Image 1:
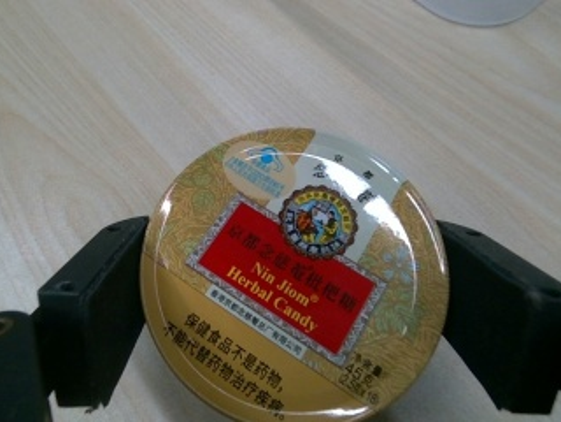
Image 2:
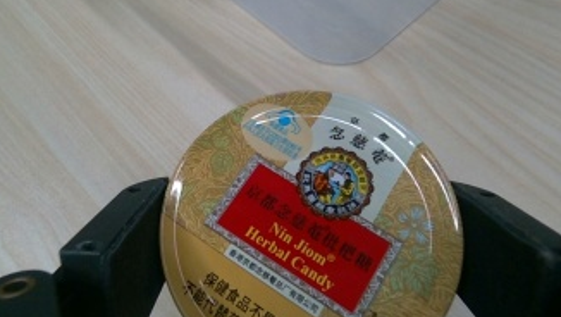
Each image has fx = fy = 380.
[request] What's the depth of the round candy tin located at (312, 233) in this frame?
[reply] 3.1 inches
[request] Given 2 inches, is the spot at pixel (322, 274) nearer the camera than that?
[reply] no
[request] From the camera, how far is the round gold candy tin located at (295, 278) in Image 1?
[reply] 3.1 inches
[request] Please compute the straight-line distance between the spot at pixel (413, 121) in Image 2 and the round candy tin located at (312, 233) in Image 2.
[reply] 5.0 inches
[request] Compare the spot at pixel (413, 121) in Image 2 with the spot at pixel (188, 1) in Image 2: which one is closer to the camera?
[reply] the spot at pixel (413, 121) in Image 2
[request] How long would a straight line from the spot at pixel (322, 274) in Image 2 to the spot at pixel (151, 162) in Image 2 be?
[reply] 4.7 inches
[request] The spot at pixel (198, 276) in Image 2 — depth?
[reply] 3.0 inches
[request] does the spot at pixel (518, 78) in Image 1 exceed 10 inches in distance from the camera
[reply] no
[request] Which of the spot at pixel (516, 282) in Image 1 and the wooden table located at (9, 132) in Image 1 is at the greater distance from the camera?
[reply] the wooden table located at (9, 132) in Image 1
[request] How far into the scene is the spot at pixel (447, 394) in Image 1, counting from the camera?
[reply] 4.4 inches
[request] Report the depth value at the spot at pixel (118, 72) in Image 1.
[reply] 5.9 inches
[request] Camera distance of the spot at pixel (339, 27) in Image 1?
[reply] 6.4 inches
